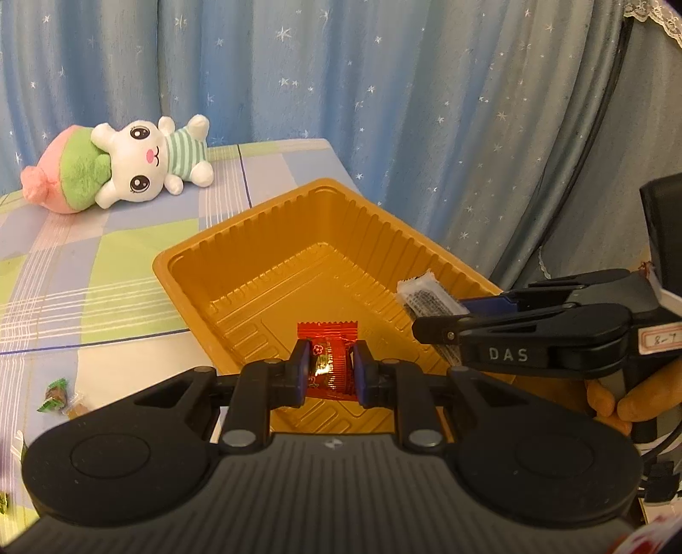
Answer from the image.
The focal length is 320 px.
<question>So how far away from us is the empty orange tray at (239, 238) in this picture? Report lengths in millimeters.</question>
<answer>291 millimeters.</answer>
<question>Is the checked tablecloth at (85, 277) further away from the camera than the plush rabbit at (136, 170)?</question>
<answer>No.</answer>
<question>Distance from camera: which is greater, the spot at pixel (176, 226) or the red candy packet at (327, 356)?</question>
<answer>The spot at pixel (176, 226).</answer>
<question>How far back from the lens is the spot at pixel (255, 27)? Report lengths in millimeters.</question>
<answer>461 millimeters.</answer>
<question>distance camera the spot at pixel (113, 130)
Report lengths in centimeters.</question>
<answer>34.8 centimeters.</answer>
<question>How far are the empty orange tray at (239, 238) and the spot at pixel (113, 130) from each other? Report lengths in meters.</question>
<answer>0.294 meters.</answer>
